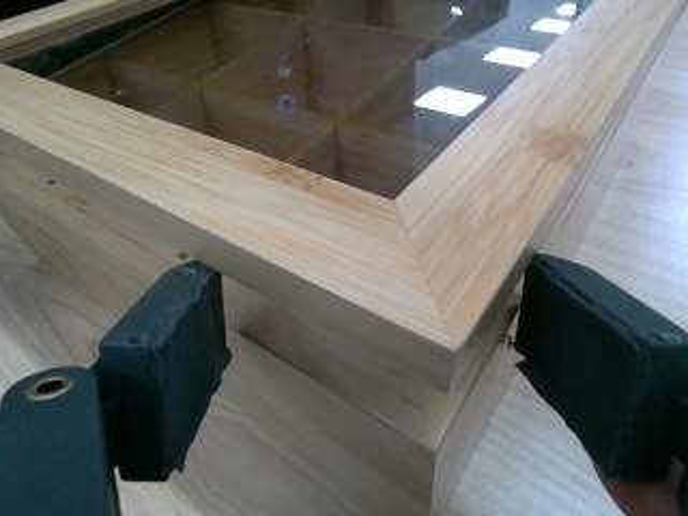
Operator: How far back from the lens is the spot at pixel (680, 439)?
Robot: 6.6 cm
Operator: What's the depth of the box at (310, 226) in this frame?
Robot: 8.0 cm
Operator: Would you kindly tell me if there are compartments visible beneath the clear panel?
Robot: Yes, there are several.
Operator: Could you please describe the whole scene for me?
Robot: A light wooden box with a clear panel framed in its lid sits on a pale wood-grain surface, with its corner pointing towards the camera. Two dark gripper fingers are positioned on either side of that corner. Divided compartments can be seen through the panel, which also shows bright reflections of lights.
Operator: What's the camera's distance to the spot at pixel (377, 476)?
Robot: 10.2 cm
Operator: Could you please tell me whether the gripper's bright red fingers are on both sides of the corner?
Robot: The gripper's fingers are on both sides of the corner, but they are black rather than bright red.
